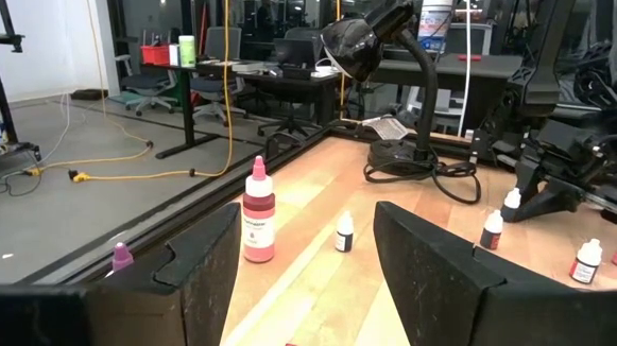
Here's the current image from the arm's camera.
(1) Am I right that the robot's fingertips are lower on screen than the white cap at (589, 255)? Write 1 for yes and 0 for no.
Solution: 0.
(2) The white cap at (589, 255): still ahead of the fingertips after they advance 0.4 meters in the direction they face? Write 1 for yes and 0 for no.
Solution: 0
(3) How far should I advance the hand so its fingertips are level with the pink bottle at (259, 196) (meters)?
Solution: 0.223 meters from the fingertips.
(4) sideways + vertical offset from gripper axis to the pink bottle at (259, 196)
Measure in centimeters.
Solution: It's 3.2 centimeters left and 10.3 centimeters down.
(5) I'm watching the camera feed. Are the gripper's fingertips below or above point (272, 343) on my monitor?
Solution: In the picture, the gripper's fingertips are above point (272, 343).
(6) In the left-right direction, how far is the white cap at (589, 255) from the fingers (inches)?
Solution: That's 12.3 inches right.
